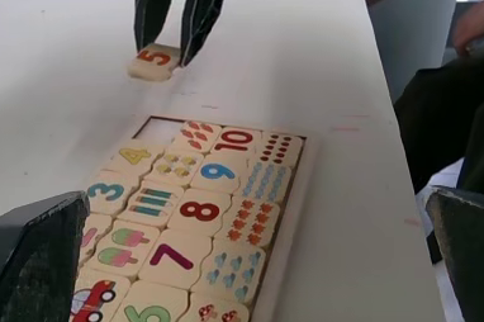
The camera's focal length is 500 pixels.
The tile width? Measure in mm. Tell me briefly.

The true width of the tile is 32 millimetres.

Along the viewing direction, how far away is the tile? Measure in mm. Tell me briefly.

The tile lies at roughly 346 millimetres from the camera.

